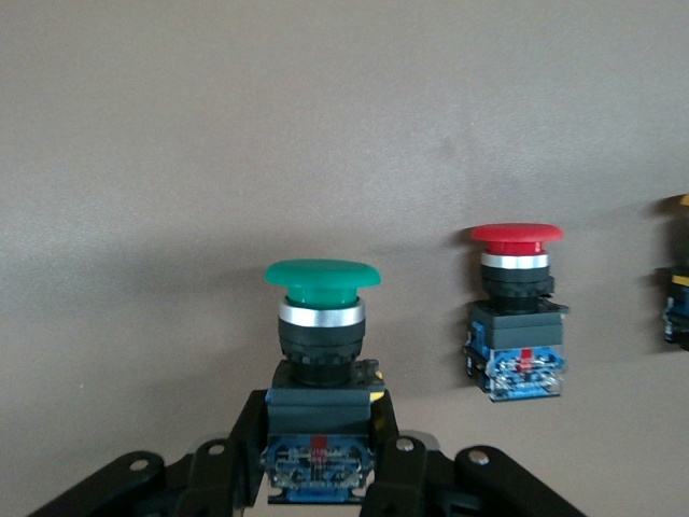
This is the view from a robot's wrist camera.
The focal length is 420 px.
Using pixel coordinates with the origin at the top-left corner, does the red-capped button at (520, 239) have a smaller x value than the green-capped button at (317, 282)?
Answer: No
Supposing the image were spun a quarter turn four times, would the red-capped button at (520, 239) lie to the right or left of the green-capped button at (317, 282)?
Answer: Right
